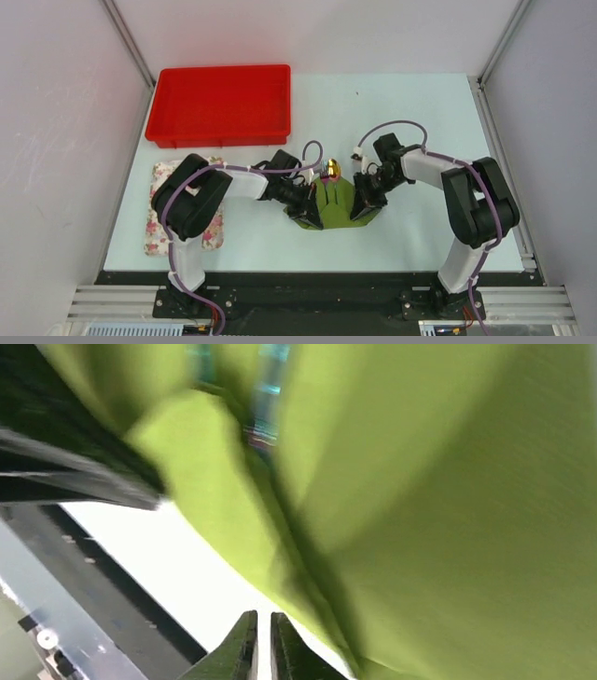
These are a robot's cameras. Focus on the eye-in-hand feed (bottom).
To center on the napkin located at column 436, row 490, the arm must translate right.
